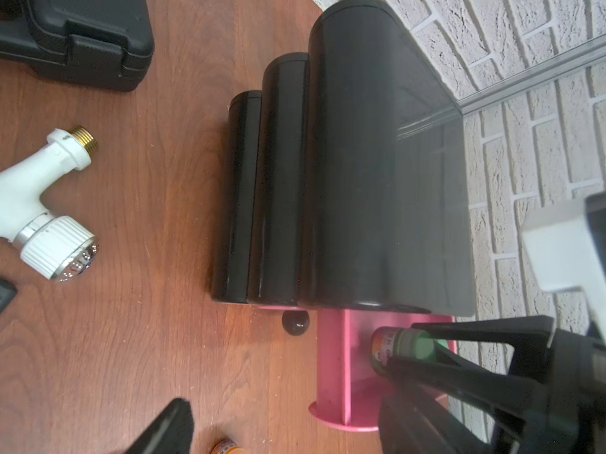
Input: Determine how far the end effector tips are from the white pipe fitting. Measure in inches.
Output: 7.9 in
